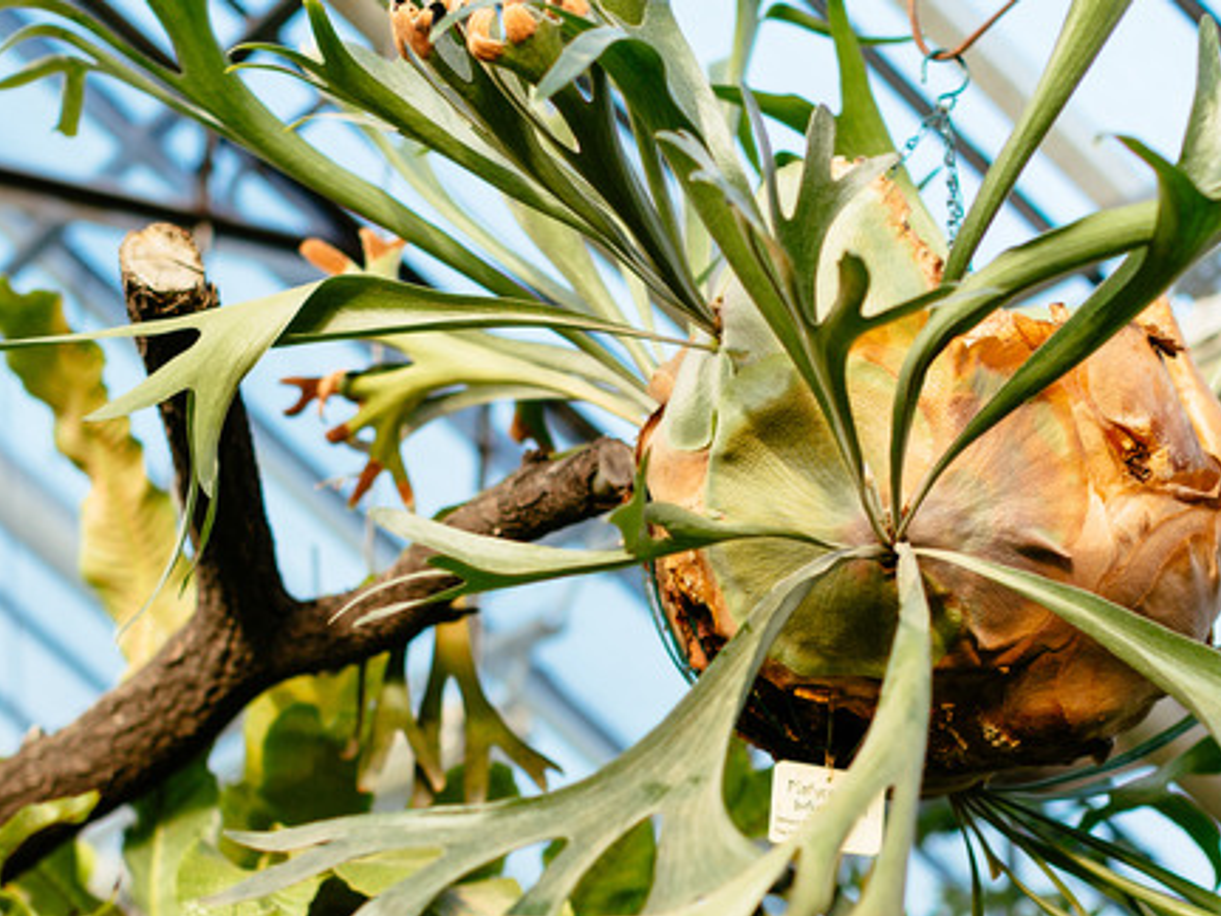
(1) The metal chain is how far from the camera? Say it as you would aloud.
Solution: two hundred twelve centimetres
